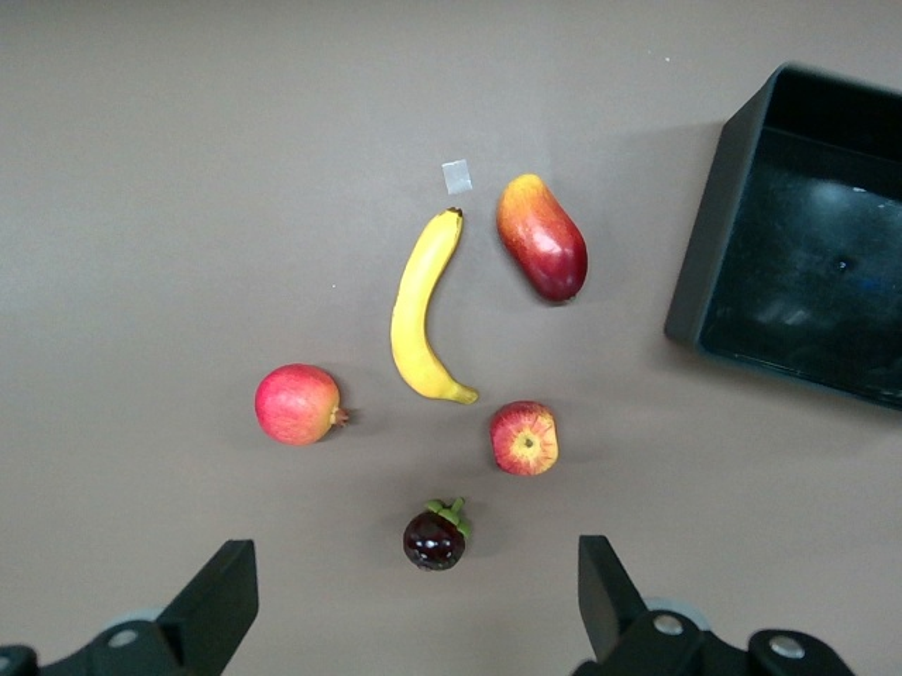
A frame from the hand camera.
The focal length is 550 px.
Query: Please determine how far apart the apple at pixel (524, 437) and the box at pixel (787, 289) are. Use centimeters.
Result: Looks like 30.2 cm.
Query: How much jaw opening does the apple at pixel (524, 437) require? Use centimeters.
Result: Close to 5.9 cm.
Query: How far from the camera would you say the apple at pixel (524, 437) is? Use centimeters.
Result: About 50.0 cm from the camera.
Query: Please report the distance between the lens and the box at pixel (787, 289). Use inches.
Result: 21.2 in, roughly.
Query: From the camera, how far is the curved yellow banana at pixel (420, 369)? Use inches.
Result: About 20.8 in from the camera.
